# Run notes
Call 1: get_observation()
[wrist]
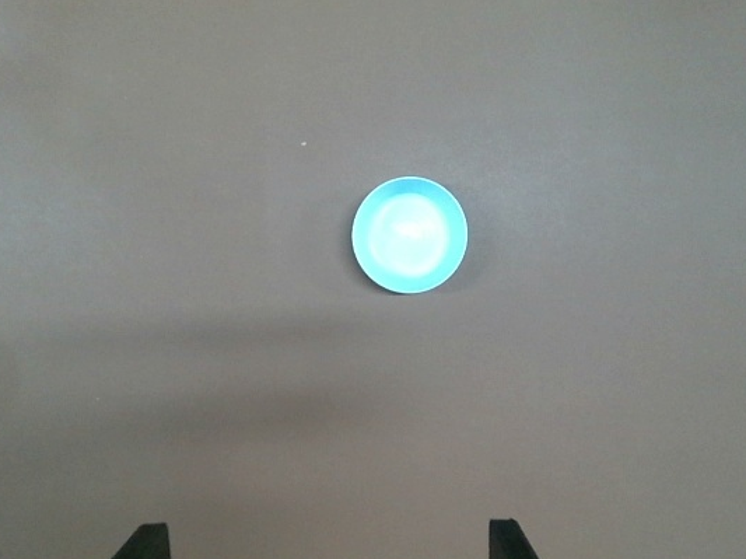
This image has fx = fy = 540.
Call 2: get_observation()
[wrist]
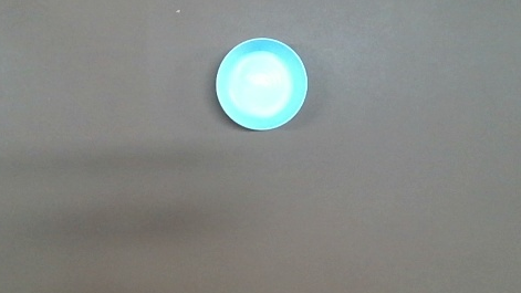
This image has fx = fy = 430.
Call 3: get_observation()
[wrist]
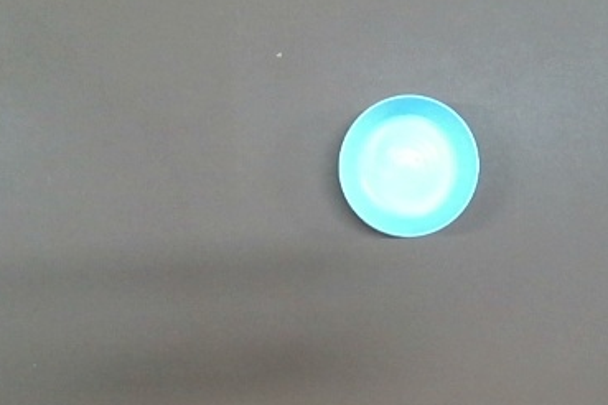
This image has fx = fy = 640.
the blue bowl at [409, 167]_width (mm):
125
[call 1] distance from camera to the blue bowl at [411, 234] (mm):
595
